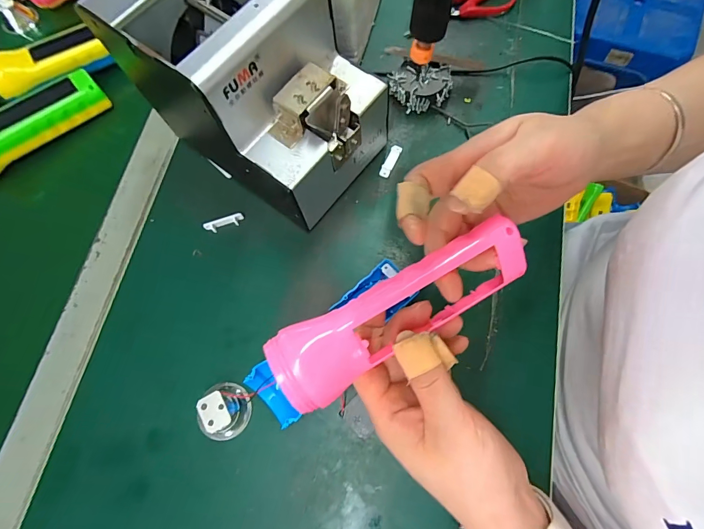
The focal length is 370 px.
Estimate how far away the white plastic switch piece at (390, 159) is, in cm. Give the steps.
Edges: (398, 145), (381, 178)
True span ~ 3.6 cm
Span in pixels = sqrt((398 - 381)**2 + (178 - 145)**2) = 37 px
Distance = focal length * true span / span in pixels = 370 * 3.6 / 37 = 36.0 cm
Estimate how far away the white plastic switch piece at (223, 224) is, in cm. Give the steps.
Edges: (203, 229), (244, 217)
True span ~ 4.1 cm
Span in pixels = sqrt((244 - 203)**2 + (229 - 217)**2) = 43 px
Distance = focal length * true span / span in pixels = 370 * 4.1 / 43 = 35.3 cm
